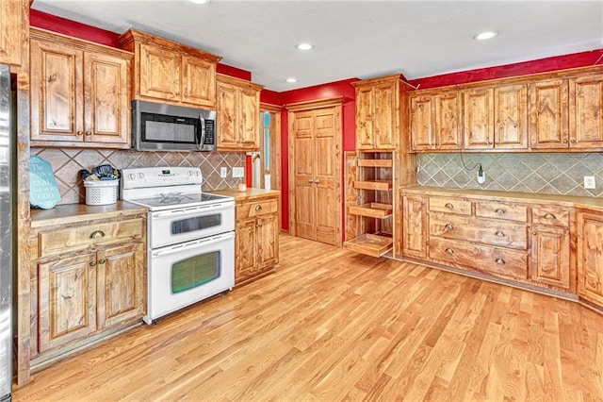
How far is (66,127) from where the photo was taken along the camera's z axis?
2.38 metres

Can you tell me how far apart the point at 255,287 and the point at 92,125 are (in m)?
2.02

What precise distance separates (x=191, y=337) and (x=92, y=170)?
5.38ft

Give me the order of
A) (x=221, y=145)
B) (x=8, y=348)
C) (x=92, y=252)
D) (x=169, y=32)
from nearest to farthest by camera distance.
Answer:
1. (x=8, y=348)
2. (x=92, y=252)
3. (x=169, y=32)
4. (x=221, y=145)

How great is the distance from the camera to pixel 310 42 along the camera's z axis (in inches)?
121

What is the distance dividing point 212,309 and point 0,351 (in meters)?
1.42

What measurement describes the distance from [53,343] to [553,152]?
184 inches

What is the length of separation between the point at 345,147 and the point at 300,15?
236 centimetres

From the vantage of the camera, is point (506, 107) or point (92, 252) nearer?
point (92, 252)

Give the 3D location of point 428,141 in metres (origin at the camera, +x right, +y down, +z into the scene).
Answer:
(1.59, -0.75, 4.09)

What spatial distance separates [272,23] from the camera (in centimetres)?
264

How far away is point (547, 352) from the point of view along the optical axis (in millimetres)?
2195

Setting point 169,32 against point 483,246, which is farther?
point 483,246

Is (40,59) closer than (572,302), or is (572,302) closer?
(40,59)

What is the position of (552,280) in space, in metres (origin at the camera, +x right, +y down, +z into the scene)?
(2.40, 0.76, 3.12)

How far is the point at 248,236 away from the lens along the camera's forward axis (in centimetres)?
339

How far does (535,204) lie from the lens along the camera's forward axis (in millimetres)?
3180

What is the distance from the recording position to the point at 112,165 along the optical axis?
2912mm

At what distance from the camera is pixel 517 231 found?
10.8 ft

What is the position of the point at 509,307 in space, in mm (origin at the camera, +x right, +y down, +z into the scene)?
(1847, 942, 2902)

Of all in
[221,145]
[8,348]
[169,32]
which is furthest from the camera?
[221,145]

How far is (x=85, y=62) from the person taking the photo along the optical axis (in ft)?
8.00

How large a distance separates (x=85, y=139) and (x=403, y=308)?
2.94m
